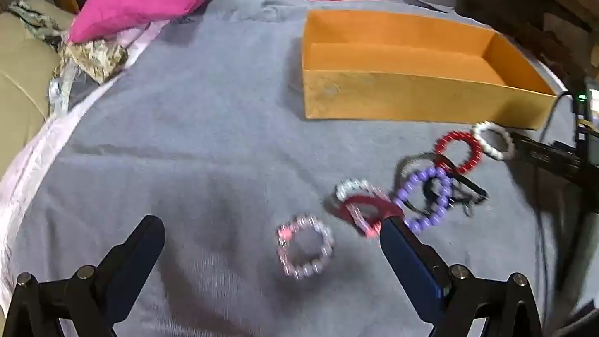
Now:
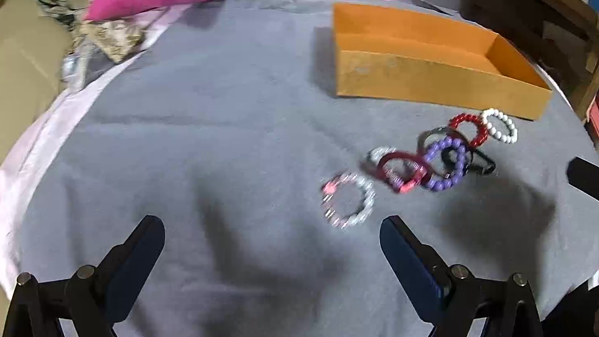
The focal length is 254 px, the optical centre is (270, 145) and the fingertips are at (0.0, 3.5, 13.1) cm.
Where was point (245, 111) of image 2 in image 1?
[209, 141]
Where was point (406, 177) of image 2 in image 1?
[375, 218]
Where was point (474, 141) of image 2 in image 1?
[463, 165]
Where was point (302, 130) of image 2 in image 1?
[265, 162]
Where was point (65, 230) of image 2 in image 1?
[46, 264]
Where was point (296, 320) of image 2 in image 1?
out of view
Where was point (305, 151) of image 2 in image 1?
[266, 188]
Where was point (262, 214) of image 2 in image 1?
[216, 257]
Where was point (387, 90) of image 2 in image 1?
[364, 110]
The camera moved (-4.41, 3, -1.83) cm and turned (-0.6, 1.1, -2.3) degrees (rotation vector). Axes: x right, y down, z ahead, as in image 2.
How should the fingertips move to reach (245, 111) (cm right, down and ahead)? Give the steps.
Same point in image 1: (209, 141)
Lens distortion: small
Without the rotation = (209, 141) rotated by (0.6, -1.1, 2.3) degrees = (204, 136)
Disparity in x = 204 - 245 = -41 px
Pixels from centre = 204 - 270 = -66 px
Depth = (focal length × move right - pixels from centre × move ahead) / disparity = (254 × (-4.41) - (-66) × (-1.83)) / (-41) = (-1120.14 - 120.78) / (-41) = -1240.92 / (-41) = 30.3 cm
Right of the camera = (x - centre x) × depth / focal length = (245 - 270) × 30.3 / 254 = -3.0 cm
Down from the camera = (y - centre y) × depth / focal length = (111 - 145) × 30.3 / 254 = -4.1 cm
From the fingertips = (right, down, depth) - fingertips = (-3.0, -4.1, 30.3) - (0.0, 3.5, 13.1) = (-3.0, -7.6, 17.2) cm
Is that point where the fingertips would close? no
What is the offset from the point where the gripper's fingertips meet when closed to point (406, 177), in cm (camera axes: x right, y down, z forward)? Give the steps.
Same point in image 1: (375, 218)
Lens distortion: noticeable, but triangulation still works here
Without the rotation = (375, 218) rotated by (0.6, -1.1, 2.3) degrees = (366, 219)
Disparity in y = 219 - 177 = 42 px
Pixels from centre = 219 - 145 = 74 px
Depth = (focal length × move down - pixels from centre × move ahead) / disparity = (254 × 3 - 74 × (-1.83)) / 42 = (762 - (-135.42)) / 42 = 897.42 / 42 = 21.4 cm
Right of the camera ≈ 12.9 cm
Down from the camera ≈ 3.1 cm
From the fingertips = (right, down, depth) - fingertips = (12.9, 3.1, 21.4) - (0.0, 3.5, 13.1) = (12.9, -0.4, 8.3) cm
Is that point where the fingertips would close? no
